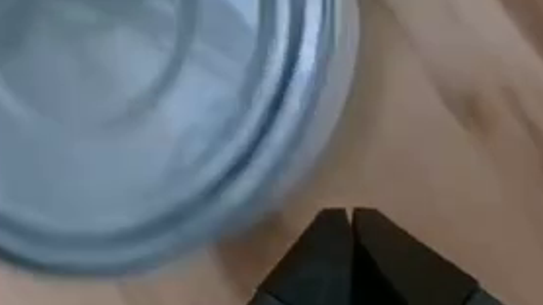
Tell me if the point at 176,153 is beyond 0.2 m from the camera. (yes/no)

no

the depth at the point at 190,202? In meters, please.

approximately 0.100 m

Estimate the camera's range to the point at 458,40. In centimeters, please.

approximately 11.5 cm

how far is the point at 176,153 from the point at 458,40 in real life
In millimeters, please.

approximately 55 mm

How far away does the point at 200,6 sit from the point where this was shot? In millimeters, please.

approximately 99 mm

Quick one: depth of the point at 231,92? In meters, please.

approximately 0.098 m

